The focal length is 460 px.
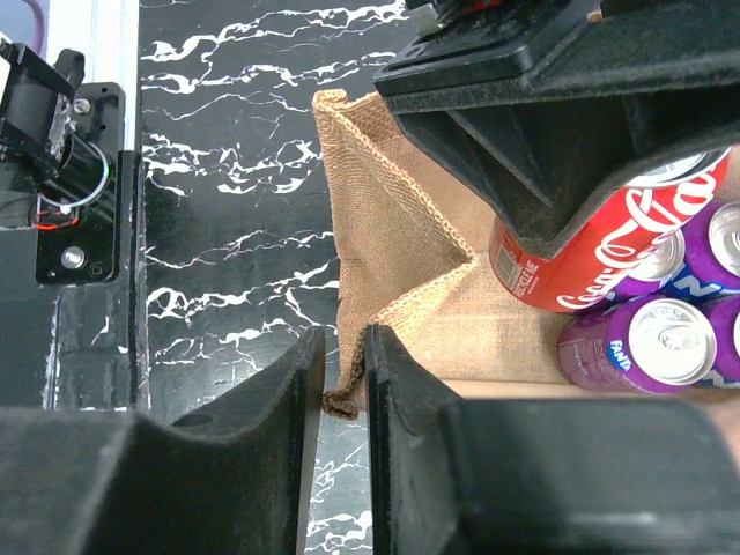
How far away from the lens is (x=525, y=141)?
0.12 meters

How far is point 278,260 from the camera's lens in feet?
1.34

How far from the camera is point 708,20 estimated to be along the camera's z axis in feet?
0.21

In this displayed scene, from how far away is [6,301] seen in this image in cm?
39.9

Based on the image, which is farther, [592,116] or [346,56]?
[346,56]

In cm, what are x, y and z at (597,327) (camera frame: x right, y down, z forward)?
(15.9, 3.2, 31.9)

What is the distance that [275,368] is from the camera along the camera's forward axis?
102mm

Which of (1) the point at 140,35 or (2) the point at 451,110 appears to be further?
(1) the point at 140,35

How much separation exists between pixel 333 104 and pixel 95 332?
13.50 inches

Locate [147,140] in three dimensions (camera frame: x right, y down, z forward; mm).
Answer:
(-214, -135, 432)

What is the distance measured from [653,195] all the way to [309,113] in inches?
14.49

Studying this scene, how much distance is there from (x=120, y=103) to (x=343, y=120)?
376 mm

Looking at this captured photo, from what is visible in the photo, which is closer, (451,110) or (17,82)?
(451,110)

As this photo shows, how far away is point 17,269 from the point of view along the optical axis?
0.41 m

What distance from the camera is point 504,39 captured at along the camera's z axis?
0.278 ft

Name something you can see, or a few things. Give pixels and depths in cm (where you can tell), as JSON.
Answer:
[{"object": "canvas bag", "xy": [393, 231]}, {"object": "counter", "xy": [220, 231], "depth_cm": 41.4}]

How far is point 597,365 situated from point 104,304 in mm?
406

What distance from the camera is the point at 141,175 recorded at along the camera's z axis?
1.401 feet
